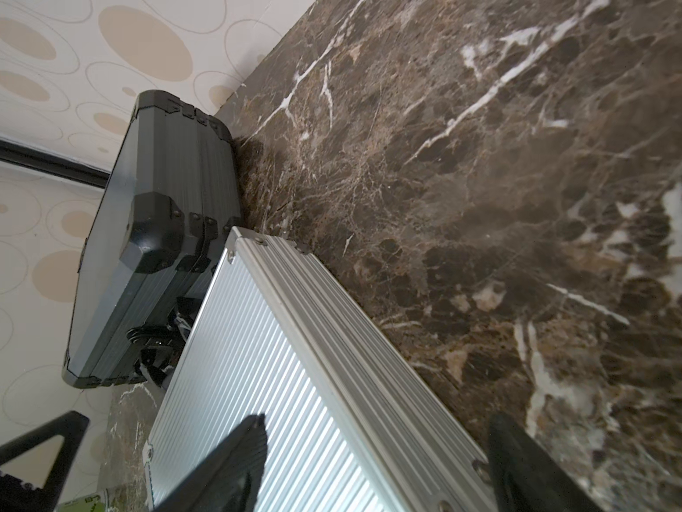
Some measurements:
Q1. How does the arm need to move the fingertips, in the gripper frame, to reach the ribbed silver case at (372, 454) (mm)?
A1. 1mm left, then 15mm down, then 2mm forward

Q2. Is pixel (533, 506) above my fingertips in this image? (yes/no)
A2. No

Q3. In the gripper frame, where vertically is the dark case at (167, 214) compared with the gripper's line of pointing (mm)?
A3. 8mm up

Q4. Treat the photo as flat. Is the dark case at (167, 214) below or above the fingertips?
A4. Above

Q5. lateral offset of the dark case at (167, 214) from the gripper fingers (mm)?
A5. 182mm left

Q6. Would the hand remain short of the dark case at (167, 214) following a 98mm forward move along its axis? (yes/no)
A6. Yes

